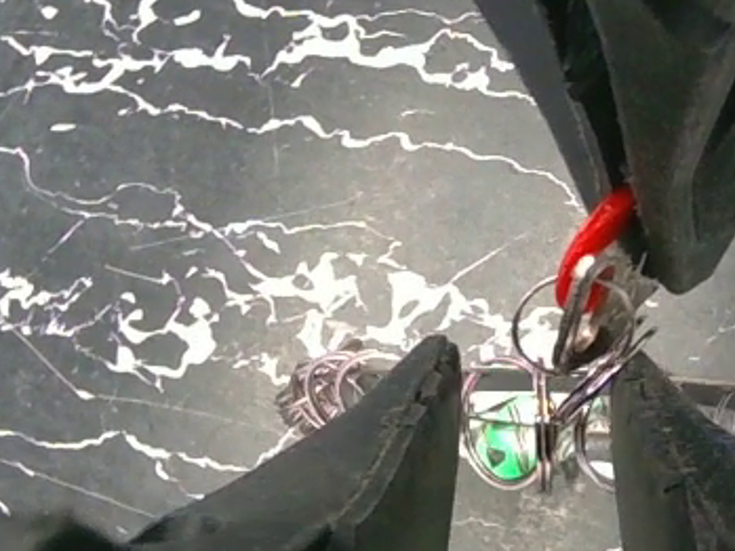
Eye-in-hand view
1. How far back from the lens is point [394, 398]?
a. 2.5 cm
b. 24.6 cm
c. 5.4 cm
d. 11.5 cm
d. 11.5 cm
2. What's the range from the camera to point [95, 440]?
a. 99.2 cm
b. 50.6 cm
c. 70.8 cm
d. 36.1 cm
d. 36.1 cm
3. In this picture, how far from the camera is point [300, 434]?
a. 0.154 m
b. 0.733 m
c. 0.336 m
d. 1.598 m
c. 0.336 m
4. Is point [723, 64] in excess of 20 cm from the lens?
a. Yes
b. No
b. No
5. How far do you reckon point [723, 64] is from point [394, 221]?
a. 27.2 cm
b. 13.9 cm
a. 27.2 cm
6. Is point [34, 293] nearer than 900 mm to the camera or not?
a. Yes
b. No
a. Yes
